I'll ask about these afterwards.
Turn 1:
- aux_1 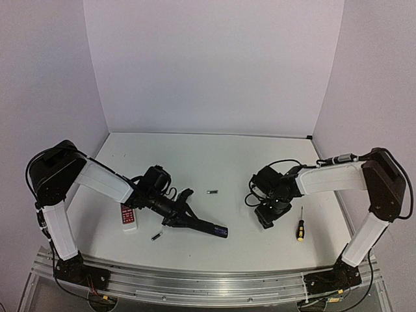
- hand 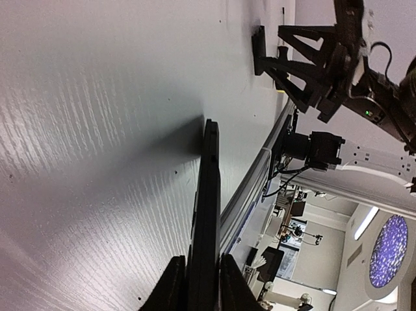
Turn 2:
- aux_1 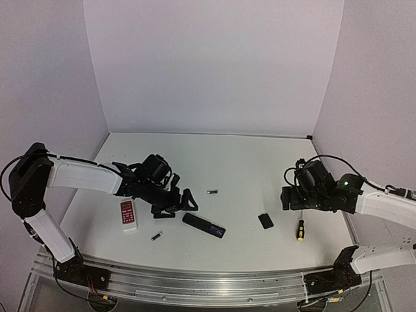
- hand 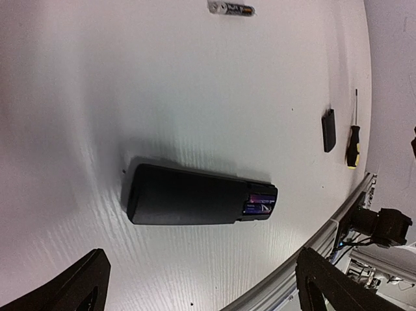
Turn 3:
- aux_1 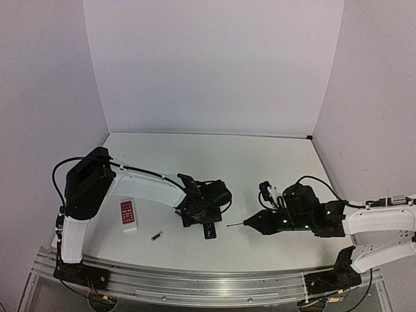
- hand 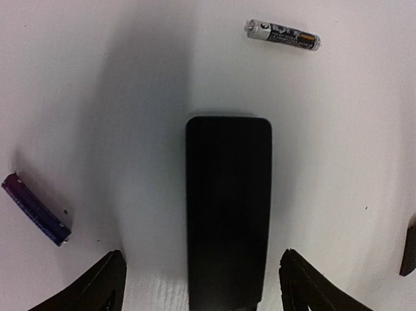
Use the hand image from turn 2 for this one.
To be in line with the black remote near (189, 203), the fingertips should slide 0.3 inches to the left.
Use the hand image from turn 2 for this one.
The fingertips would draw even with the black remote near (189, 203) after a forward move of 2.3 inches.
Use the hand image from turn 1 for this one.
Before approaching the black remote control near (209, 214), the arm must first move 0.1 inches to the right and 0.9 inches up.
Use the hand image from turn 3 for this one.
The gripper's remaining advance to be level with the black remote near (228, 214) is 0.4 inches.
